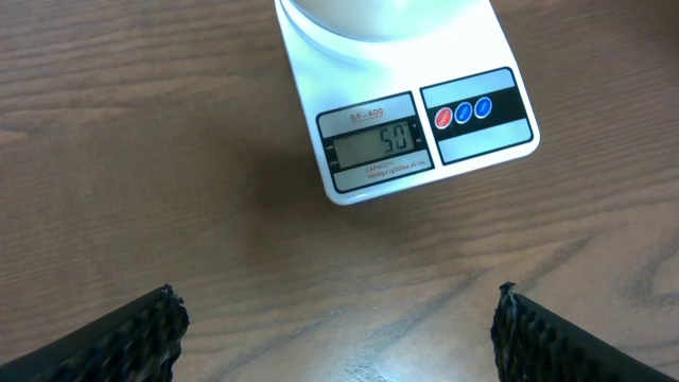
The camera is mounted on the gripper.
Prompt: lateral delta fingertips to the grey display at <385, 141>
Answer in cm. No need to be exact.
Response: 3 cm to the right.

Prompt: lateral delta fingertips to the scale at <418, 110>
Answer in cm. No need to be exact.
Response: 5 cm to the right.

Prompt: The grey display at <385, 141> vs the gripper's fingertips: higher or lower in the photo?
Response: Higher.

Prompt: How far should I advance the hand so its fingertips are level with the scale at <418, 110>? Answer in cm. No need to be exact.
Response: 16 cm.

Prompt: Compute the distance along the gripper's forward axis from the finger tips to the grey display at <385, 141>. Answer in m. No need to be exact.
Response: 0.15 m.

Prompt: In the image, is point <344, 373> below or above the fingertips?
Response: Below.

